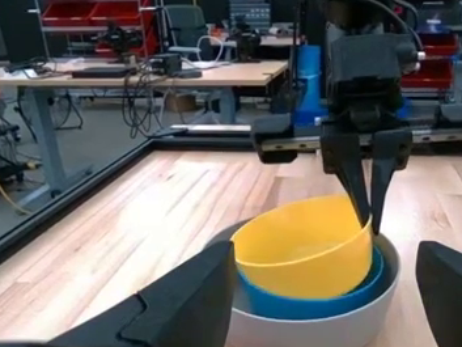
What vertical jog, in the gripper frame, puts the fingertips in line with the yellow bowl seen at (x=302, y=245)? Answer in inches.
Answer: Go 4.9 inches down.
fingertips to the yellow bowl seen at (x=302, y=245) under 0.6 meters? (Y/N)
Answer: Y.
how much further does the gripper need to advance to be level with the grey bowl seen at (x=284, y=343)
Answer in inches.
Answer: Close to 5.3 inches.
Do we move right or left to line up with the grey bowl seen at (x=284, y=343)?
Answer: I'm going with left.
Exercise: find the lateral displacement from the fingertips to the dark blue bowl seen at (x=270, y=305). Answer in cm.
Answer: About 2.5 centimeters left, I think.
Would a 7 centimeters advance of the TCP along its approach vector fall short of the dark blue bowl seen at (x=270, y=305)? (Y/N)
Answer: Y.
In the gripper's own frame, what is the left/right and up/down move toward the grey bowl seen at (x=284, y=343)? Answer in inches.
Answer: Go 0.6 inches left and 5.5 inches down.
